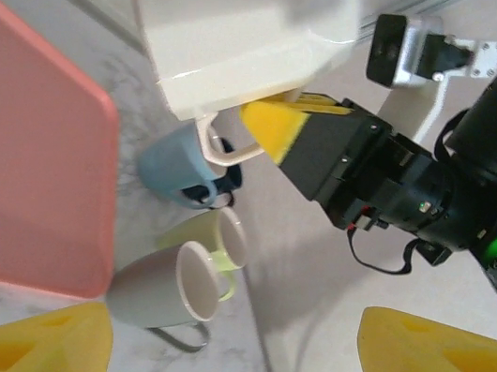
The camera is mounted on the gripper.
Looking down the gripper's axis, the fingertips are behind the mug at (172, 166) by 0.38 metres.
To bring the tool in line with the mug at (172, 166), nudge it left.
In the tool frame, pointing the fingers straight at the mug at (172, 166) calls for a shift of 0.09 metres to the left and 0.12 metres down.
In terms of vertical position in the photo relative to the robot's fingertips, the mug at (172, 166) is further up.
